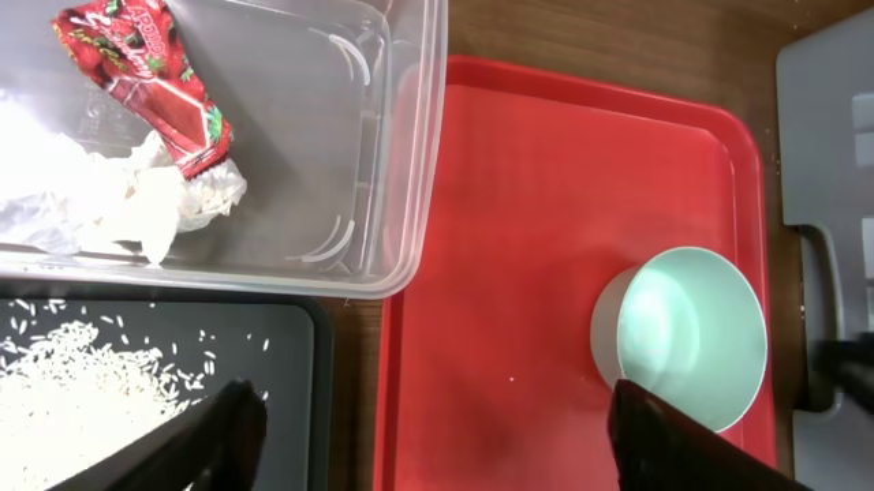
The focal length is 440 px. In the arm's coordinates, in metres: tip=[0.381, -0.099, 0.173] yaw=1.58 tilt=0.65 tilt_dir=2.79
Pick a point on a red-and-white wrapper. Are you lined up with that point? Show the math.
Red-and-white wrapper: pixel (144, 75)
Spot straight below the gripper: (357, 342)
Gap right in the image ~ -0.118 m
Gap up in the image ~ 0.138 m
Image right, in the arm's axes = (cos(yaw), sin(yaw)) = (cos(1.58), sin(1.58)) = (-0.009, 1.000)
Image up, in the arm's axes = (-sin(yaw), cos(yaw)) = (-1.000, -0.009)
Move = gap right * image right + gap up * image up = -0.118 * (-0.009, 1.000) + 0.138 * (-1.000, -0.009) = (-0.137, -0.119) m
Goal = tip + move = (0.381, -0.099) + (-0.137, -0.119) = (0.244, -0.218) m
Distance to move = sqrt((-0.137)**2 + (-0.119)**2) = 0.181 m
Lined up (within 0.02 m)? 0.181 >= 0.02, so no
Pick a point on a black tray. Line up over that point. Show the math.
Black tray: pixel (295, 340)
Spot straight below the gripper: (357, 342)
Gap right in the image ~ -0.035 m
Gap up in the image ~ 0.000 m
Image right, in the arm's axes = (cos(yaw), sin(yaw)) = (cos(1.58), sin(1.58)) = (-0.009, 1.000)
Image up, in the arm's axes = (-sin(yaw), cos(yaw)) = (-1.000, -0.009)
Move = gap right * image right + gap up * image up = -0.035 * (-0.009, 1.000) + 0.000 * (-1.000, -0.009) = (0.000, -0.035) m
Goal = tip + move = (0.381, -0.099) + (0.000, -0.035) = (0.381, -0.134) m
Distance to move = sqrt(0.000**2 + (-0.035)**2) = 0.035 m
Lined up to begin with (within 0.02 m)? 0.035 >= 0.02, so no
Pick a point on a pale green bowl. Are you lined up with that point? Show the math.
Pale green bowl: pixel (690, 338)
Spot straight below the gripper: (357, 342)
Gap right in the image ~ 0.247 m
Gap up in the image ~ 0.000 m
Image right, in the arm's axes = (cos(yaw), sin(yaw)) = (cos(1.58), sin(1.58)) = (-0.009, 1.000)
Image up, in the arm's axes = (-sin(yaw), cos(yaw)) = (-1.000, -0.009)
Move = gap right * image right + gap up * image up = 0.247 * (-0.009, 1.000) + 0.000 * (-1.000, -0.009) = (-0.002, 0.247) m
Goal = tip + move = (0.381, -0.099) + (-0.002, 0.247) = (0.379, 0.148) m
Distance to move = sqrt((-0.002)**2 + 0.247**2) = 0.247 m
Lined up (within 0.02 m)? 0.247 >= 0.02, so no
